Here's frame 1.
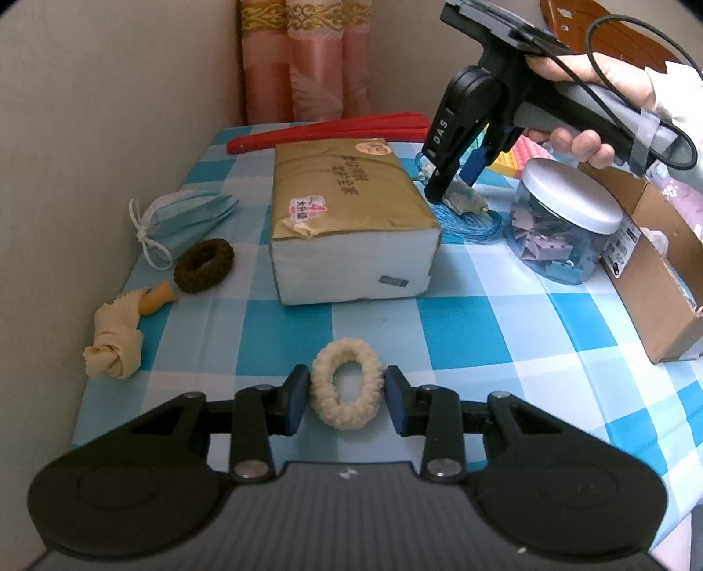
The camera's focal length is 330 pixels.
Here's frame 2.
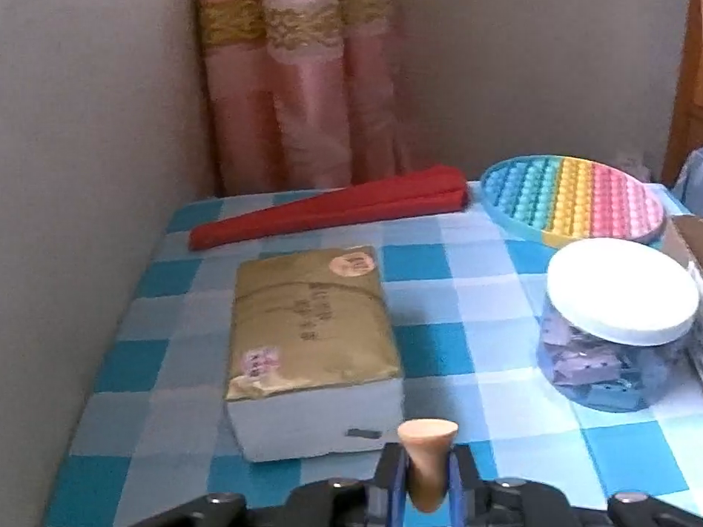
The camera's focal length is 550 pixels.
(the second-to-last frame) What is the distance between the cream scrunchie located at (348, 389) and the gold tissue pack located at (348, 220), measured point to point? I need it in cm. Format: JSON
{"value_cm": 8.9}
